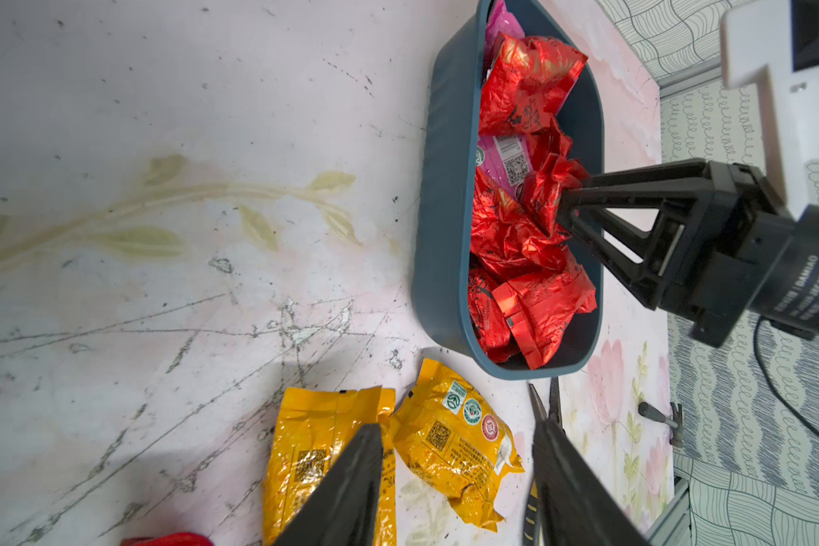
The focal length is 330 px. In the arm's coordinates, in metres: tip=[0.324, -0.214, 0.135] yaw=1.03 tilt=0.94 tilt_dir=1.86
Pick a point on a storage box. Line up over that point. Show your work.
Storage box: at (440, 234)
Going straight down, the gripper lands at: (314, 381)
Error right in the image ≈ 0.054 m
Error up in the image ≈ 0.078 m
Image right, in the arm's axes = (cos(yaw), sin(yaw)) = (cos(1.03), sin(1.03)) = (0.515, 0.857)
Image up, in the arm's axes = (-sin(yaw), cos(yaw)) = (-0.857, 0.515)
Move = error right · image right + error up · image up = 0.054 · (0.515, 0.857) + 0.078 · (-0.857, 0.515) = (-0.039, 0.086) m
New position = tip + move = (0.324, -0.214) + (-0.039, 0.086) = (0.285, -0.128) m
Length of the move = √((-0.039)² + 0.086²) = 0.094 m
Lined up to begin with (within 0.02 m)? 0.094 ≥ 0.02, so no
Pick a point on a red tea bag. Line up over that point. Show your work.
Red tea bag: at (545, 192)
Going straight down, the gripper lands at: (314, 381)
Error right in the image ≈ 0.112 m
Error up in the image ≈ 0.106 m
Image right, in the arm's axes = (cos(yaw), sin(yaw)) = (cos(1.03), sin(1.03)) = (0.515, 0.857)
Image up, in the arm's axes = (-sin(yaw), cos(yaw)) = (-0.857, 0.515)
Move = error right · image right + error up · image up = 0.112 · (0.515, 0.857) + 0.106 · (-0.857, 0.515) = (-0.033, 0.151) m
New position = tip + move = (0.324, -0.214) + (-0.033, 0.151) = (0.291, -0.063) m
Length of the move = √((-0.033)² + 0.151²) = 0.155 m
Lined up to begin with (within 0.02 m)? 0.155 ≥ 0.02, so no
